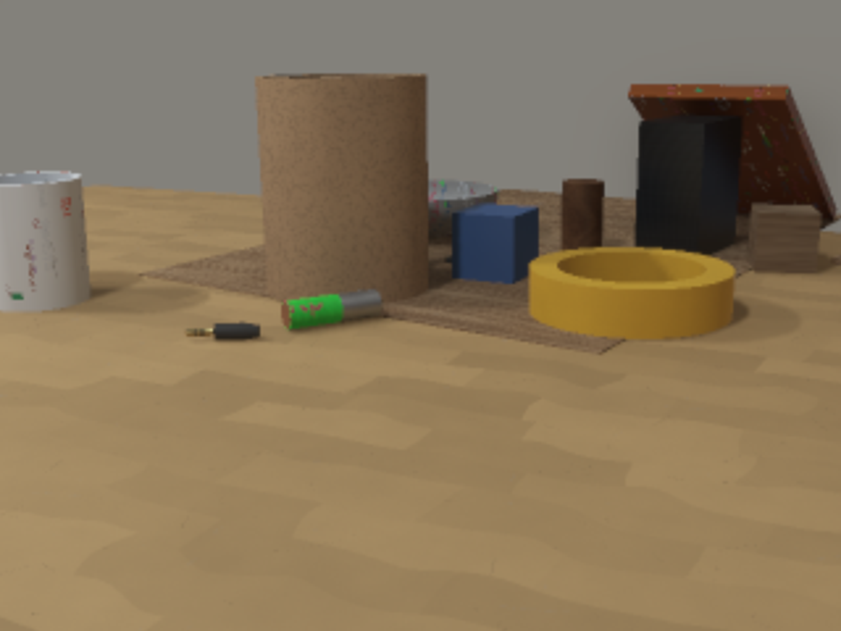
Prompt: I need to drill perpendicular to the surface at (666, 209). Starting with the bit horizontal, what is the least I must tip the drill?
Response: 0°

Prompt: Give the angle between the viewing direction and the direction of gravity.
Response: 75°

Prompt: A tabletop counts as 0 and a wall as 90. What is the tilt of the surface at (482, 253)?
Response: 90°

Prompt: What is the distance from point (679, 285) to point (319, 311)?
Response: 0.175 m

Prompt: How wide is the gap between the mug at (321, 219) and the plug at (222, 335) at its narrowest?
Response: 0.061 m

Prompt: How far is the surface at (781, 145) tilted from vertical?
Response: 57°

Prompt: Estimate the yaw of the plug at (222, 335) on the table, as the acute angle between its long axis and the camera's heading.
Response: 87°

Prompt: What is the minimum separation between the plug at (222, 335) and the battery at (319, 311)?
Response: 0.015 m

